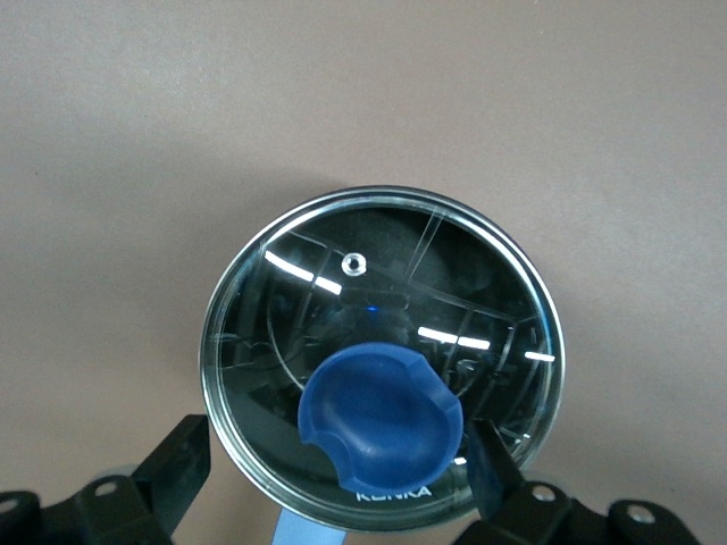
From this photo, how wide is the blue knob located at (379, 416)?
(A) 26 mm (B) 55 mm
(B)
